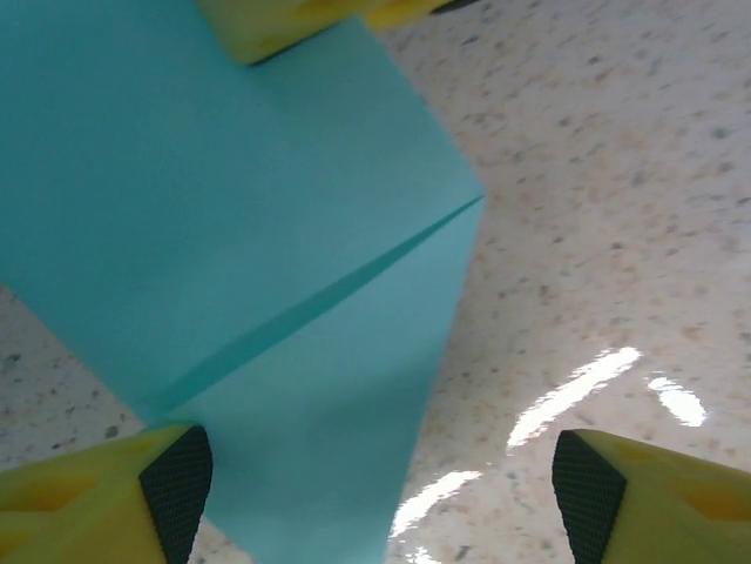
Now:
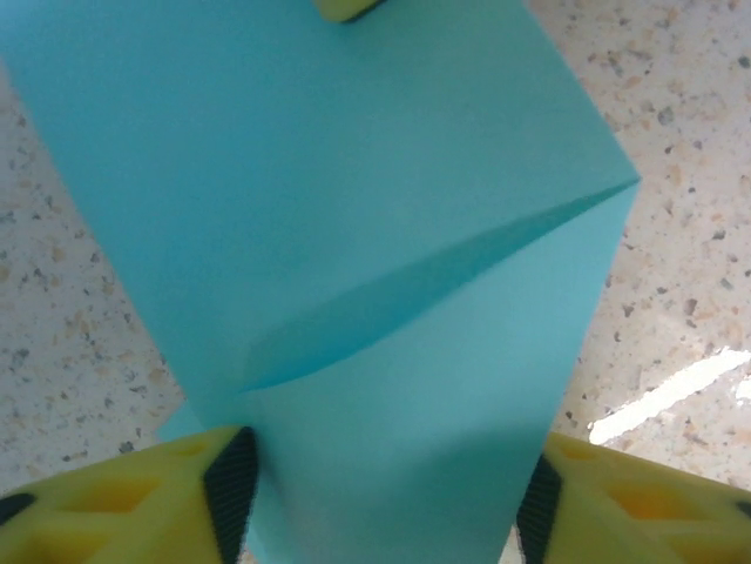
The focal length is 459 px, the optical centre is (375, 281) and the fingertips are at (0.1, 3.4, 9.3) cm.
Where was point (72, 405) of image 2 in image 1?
[61, 400]
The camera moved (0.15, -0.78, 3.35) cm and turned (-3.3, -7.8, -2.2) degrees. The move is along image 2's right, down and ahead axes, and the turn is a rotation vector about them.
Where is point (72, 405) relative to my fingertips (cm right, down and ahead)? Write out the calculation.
Same point in image 1: (61, 400)
Lens distortion: small
Corrected for the turn = (61, 400) rotated by (3.3, 7.8, 2.2) degrees = (145, 354)
Disparity in x = 145 - 72 = 73 px
Pixels from centre = 145 - 375 = -230 px
Depth = (focal length * move right - pixels from centre * move ahead) / disparity = (459 * 0.15 - (-230) * 3.35) / 73 = (68.85 - (-770.5)) / 73 = 839.35 / 73 = 11.5 cm
Right of the camera = (x - centre x) * depth / focal length = (72 - 375) * 11.5 / 459 = -7.6 cm
Down from the camera = (y - centre y) * depth / focal length = (405 - 281) * 11.5 / 459 = 3.1 cm
Offset = (right, down, depth) - fingertips = (-7.6, 3.1, 11.5) - (0.1, 3.4, 9.3) = (-7.7, -0.3, 2.2) cm
Is that point where the fingertips would close? no
